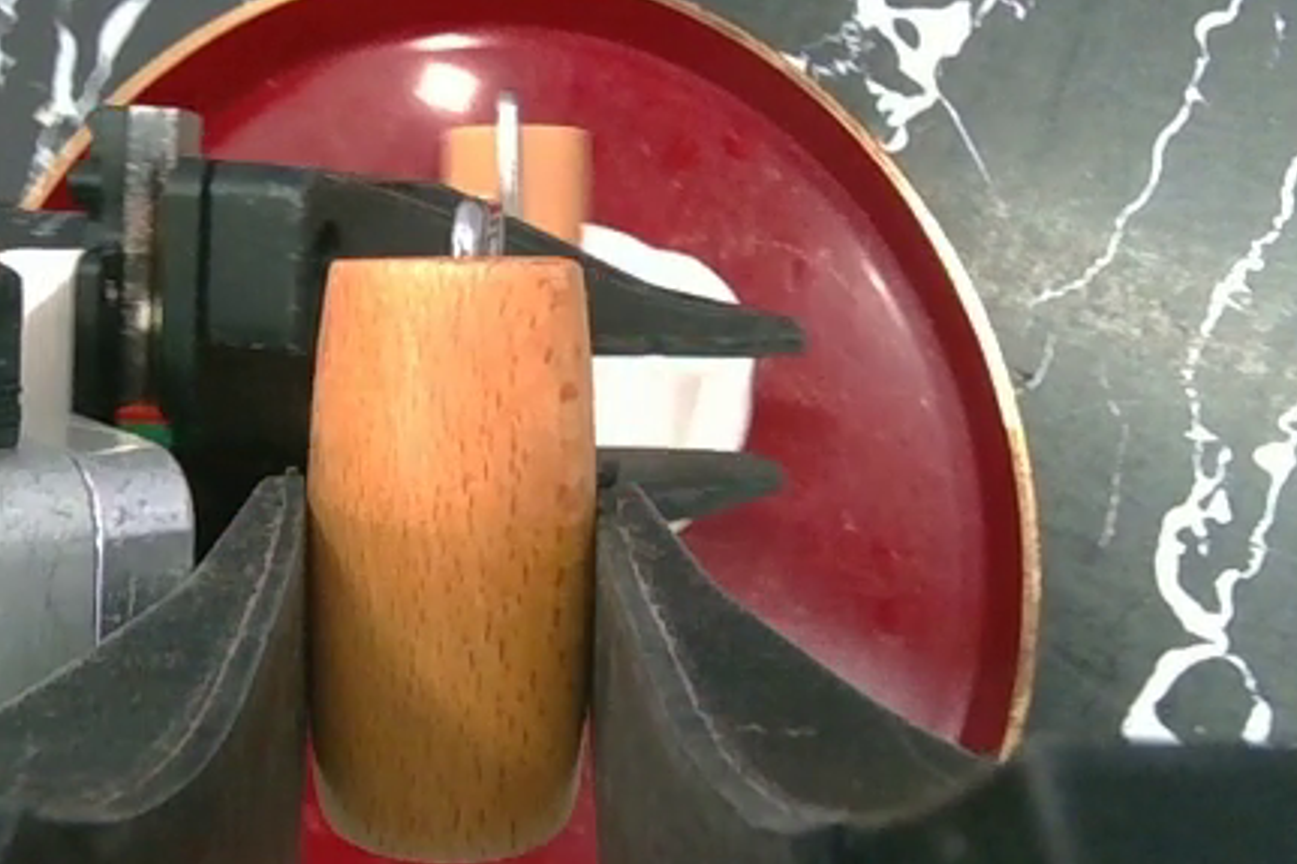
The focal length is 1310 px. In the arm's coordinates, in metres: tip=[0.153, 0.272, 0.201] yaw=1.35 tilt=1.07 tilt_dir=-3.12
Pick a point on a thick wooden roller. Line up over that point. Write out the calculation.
Thick wooden roller: pixel (452, 480)
Where the gripper would land: (408, 495)
Gap right in the image ≈ 0.015 m
Gap up in the image ≈ 0.000 m
Image right, in the arm's axes = (cos(yaw), sin(yaw)) = (cos(1.35), sin(1.35)) = (0.219, 0.976)
Image up, in the arm's axes = (-sin(yaw), cos(yaw)) = (-0.976, 0.219)
Move = gap right * image right + gap up * image up = 0.015 * (0.219, 0.976) + 0.000 * (-0.976, 0.219) = (0.003, 0.015) m
New position = tip + move = (0.153, 0.272) + (0.003, 0.015) = (0.156, 0.287) m
Distance to move = sqrt(0.003^2 + 0.015^2) = 0.015 m
Lined up before the move (within 0.02 m)? 0.015 < 0.02, so yes
